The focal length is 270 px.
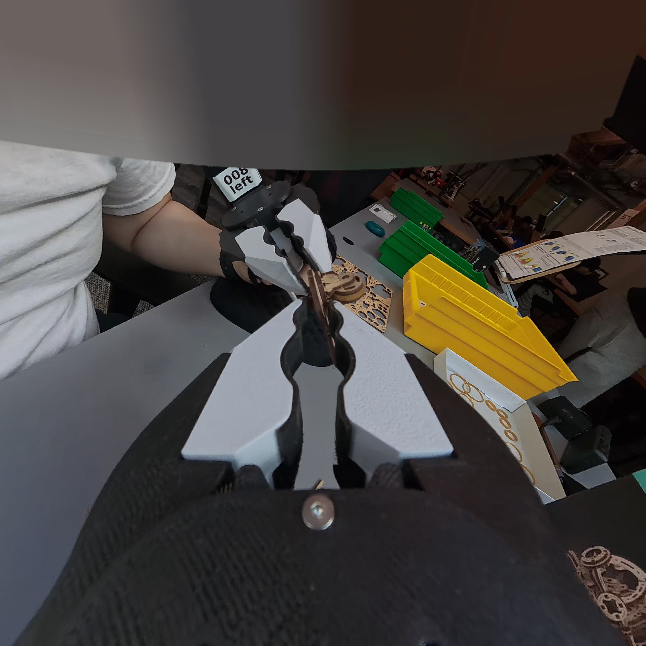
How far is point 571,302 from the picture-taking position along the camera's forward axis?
2364 millimetres

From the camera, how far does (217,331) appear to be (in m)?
0.30

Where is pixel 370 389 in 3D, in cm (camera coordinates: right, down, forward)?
(1.4, 2.0, 8.1)

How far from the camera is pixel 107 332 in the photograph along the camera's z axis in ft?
0.80

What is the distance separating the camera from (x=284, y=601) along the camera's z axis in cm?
4.0

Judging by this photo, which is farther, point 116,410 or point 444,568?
point 116,410

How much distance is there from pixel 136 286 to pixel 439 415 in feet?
1.57

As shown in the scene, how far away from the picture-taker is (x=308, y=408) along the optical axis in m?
0.29

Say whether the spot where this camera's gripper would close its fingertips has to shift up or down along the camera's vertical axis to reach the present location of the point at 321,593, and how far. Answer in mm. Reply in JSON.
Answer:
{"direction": "down", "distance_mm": 54}

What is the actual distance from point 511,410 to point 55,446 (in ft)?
1.96

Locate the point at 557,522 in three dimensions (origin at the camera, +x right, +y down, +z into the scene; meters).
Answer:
(0.230, 0.196, 0.266)

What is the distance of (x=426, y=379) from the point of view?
0.08 metres

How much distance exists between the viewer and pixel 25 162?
0.18 metres

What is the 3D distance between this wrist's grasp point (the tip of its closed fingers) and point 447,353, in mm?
387

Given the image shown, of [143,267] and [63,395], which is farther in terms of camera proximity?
[143,267]

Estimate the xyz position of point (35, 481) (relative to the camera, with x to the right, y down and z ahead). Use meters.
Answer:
(-0.169, 0.094, 0.160)

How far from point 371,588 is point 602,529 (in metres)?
0.33

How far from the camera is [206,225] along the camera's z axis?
377 millimetres

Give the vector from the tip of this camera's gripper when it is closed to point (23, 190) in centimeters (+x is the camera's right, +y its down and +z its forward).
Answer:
(-20.1, -7.7, 3.1)

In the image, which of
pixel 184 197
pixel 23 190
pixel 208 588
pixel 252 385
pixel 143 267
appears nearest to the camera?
pixel 208 588

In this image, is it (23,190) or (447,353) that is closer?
(23,190)

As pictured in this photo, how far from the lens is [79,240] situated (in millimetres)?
243

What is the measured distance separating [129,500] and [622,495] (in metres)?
0.36

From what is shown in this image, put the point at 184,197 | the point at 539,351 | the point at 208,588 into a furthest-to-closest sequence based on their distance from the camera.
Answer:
the point at 184,197 → the point at 539,351 → the point at 208,588

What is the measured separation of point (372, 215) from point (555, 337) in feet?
9.00

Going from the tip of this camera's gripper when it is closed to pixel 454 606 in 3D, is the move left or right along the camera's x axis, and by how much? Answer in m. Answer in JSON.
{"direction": "right", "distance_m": 0.021}

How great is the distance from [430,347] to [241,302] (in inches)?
13.83
